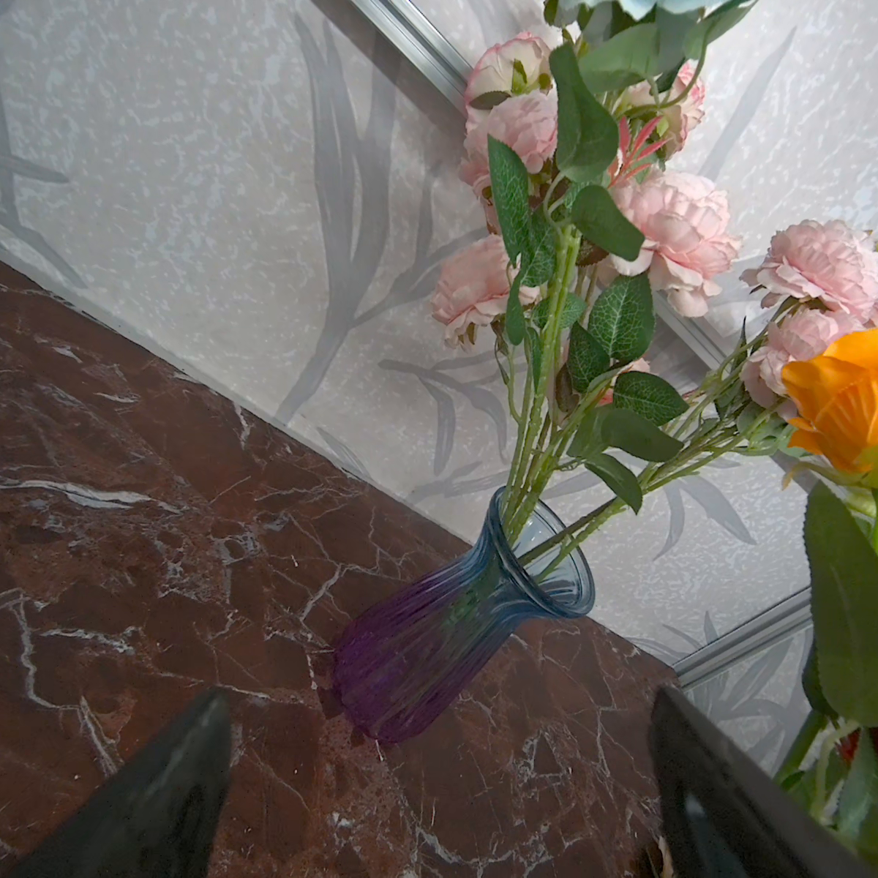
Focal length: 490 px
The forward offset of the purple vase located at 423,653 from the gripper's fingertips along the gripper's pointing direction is 0.21 metres.
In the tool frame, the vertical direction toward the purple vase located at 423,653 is down.
